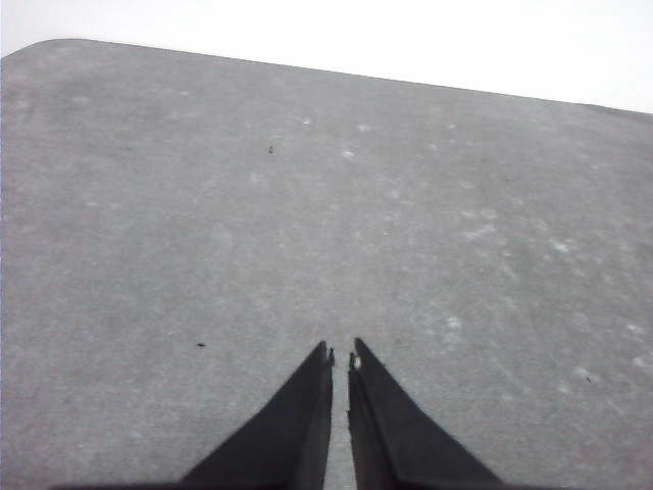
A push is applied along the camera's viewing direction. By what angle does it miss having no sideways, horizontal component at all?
53 degrees

